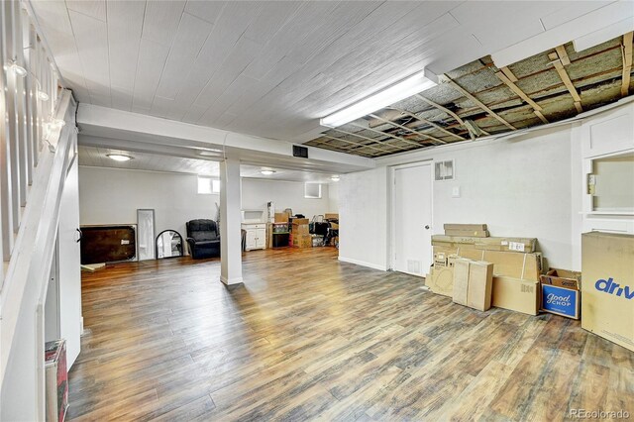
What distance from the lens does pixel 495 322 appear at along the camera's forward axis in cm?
290

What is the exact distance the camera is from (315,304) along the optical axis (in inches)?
137

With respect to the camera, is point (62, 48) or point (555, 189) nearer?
point (62, 48)

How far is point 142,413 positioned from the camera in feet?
5.41

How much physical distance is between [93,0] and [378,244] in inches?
202

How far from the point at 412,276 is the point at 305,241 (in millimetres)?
4478

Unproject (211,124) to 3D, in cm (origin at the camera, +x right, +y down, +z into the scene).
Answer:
(-133, -109, 321)

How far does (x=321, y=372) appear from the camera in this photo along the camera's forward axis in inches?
80.4

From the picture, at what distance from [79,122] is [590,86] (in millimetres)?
4917

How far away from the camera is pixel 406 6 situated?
1377mm

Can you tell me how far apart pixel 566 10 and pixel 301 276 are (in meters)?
4.56

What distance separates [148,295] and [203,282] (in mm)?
860

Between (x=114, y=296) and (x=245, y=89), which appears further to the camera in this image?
(x=114, y=296)

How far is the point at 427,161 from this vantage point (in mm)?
4742

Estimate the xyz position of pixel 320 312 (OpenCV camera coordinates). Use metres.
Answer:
(0.04, 1.28, 3.21)

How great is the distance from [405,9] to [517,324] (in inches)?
129

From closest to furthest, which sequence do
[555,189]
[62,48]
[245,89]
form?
[62,48]
[245,89]
[555,189]

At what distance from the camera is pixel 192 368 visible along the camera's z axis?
212 centimetres

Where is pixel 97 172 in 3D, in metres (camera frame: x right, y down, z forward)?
(-5.44, -0.95, 6.32)

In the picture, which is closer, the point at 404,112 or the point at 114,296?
the point at 404,112

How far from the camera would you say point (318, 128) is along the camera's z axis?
3.34 meters

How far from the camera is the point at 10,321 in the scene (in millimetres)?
837

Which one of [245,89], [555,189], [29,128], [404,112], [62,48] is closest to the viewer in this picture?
[29,128]
